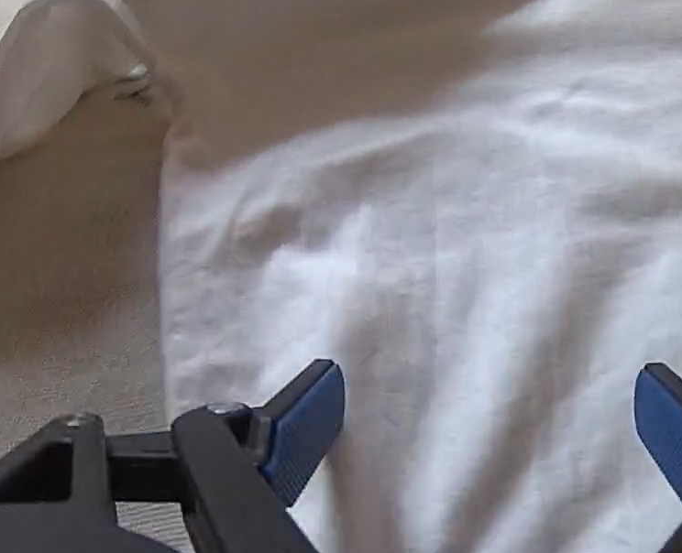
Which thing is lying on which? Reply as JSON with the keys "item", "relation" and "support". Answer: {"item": "white cloth", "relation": "on", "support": "beige surface"}
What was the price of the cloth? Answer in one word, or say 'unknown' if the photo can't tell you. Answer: Unknown
whats closer to the camera pixel (98,532) or pixel (424,545) Answer: pixel (98,532)
Give the depth of the point at (498,165) relative to the camera. (Unit: centimeters) Answer: 24.1
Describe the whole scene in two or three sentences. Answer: A wrinkled piece of white cloth lies spread over a beige, woven-looking surface, partly in shadow. Another bit of pale material is bunched up in the top left corner. Two dark gripper fingers with blue pads reach in from the bottom of the view.
Estimate how far from the lens pixel (604,467) is. (Unit: centimeters) Answer: 17.7
